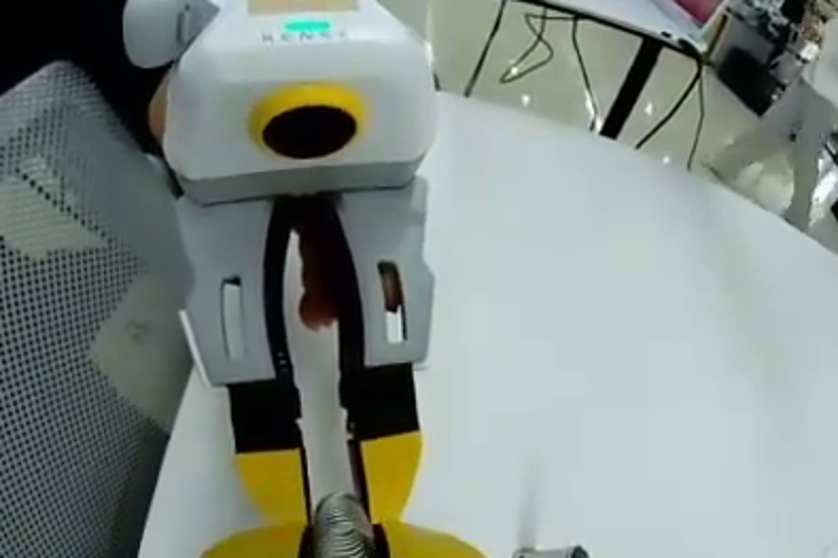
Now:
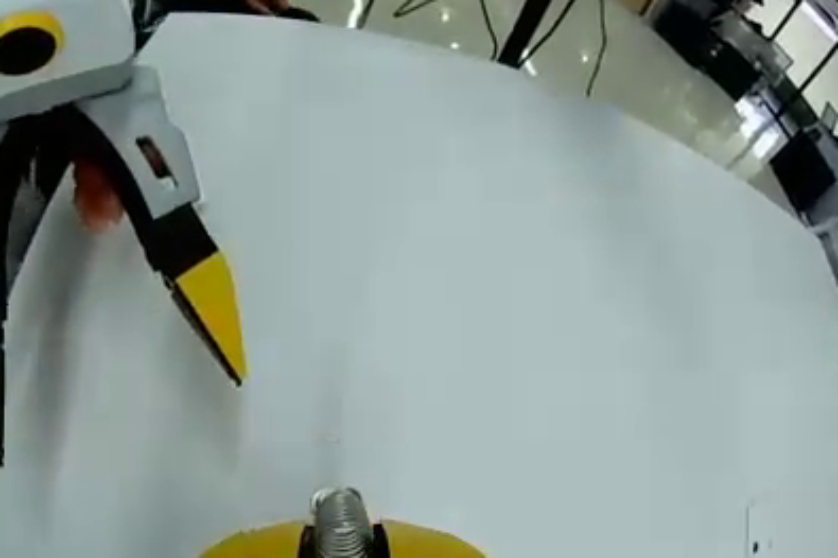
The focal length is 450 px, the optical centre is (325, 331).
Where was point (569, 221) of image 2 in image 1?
[690, 295]
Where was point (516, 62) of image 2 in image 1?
[617, 134]
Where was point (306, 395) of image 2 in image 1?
[505, 458]
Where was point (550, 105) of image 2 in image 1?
[663, 180]
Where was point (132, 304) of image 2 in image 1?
hidden
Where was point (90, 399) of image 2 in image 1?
hidden
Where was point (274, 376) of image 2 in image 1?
[478, 441]
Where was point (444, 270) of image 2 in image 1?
[604, 343]
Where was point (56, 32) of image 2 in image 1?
moved
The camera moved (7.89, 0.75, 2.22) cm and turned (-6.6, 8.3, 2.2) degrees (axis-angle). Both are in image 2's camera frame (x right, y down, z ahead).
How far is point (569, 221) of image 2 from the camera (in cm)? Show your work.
Same point in image 1: (690, 295)
Lens distortion: too large to triangulate
Depth by eye ≈ 31.3 cm
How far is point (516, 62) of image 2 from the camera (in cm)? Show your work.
Same point in image 1: (617, 134)
Lens distortion: too large to triangulate
Depth by eye ≈ 60.8 cm
